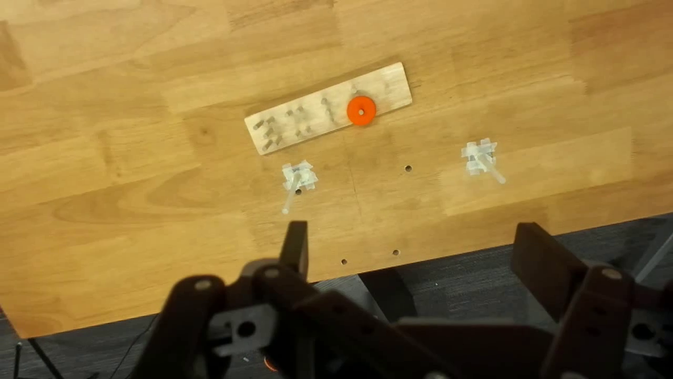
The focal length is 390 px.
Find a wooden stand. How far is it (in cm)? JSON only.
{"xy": [316, 113], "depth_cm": 50.4}
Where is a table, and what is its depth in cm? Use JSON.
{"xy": [158, 174], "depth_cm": 54.5}
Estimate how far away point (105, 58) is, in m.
0.491
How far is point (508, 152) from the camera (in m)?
0.536
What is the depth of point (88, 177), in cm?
54.7
